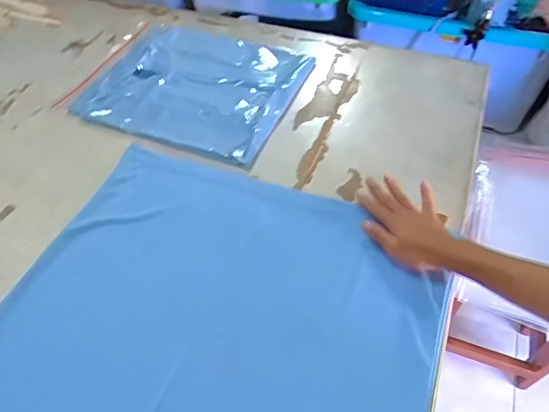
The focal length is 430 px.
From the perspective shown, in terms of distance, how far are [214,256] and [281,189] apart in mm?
127

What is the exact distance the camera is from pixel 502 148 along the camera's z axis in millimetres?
919

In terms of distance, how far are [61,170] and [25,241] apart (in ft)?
0.405

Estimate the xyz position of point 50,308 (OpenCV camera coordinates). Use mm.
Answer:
(-289, 133, 555)

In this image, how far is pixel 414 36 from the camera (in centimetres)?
157.9

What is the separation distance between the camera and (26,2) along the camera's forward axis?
3.178 ft

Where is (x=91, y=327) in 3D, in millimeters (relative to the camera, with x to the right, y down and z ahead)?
(-241, 161, 567)

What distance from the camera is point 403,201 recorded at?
539 millimetres

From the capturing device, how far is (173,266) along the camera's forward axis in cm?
58.6

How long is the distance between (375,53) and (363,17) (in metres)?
0.978

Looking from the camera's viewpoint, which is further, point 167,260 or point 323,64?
point 323,64

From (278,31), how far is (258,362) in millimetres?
609

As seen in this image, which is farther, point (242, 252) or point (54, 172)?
point (54, 172)

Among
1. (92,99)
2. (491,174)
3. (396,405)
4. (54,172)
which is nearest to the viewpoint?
(396,405)

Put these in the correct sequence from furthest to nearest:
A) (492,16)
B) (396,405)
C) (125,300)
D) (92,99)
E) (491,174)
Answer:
(492,16) > (491,174) > (92,99) > (125,300) > (396,405)

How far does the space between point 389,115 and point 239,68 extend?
27.3cm

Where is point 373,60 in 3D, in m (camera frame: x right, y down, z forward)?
(0.179, -0.262, 0.776)

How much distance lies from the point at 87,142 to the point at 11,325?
0.949 feet

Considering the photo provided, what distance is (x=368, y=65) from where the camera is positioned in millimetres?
763

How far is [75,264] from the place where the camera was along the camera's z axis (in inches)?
22.50

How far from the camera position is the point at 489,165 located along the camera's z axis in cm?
91.5

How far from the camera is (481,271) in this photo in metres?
0.441

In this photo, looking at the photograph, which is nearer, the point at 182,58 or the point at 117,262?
the point at 117,262
